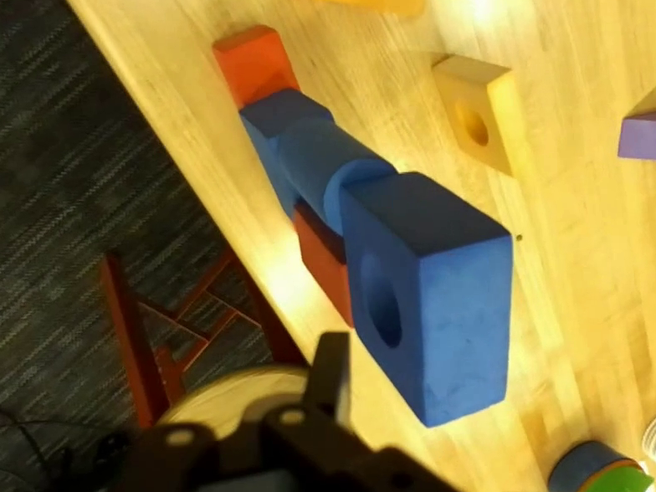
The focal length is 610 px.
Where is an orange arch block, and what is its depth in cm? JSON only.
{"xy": [252, 55], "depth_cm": 36.5}
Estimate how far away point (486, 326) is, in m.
0.223
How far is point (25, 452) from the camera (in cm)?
146.1
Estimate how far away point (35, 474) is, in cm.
149.4
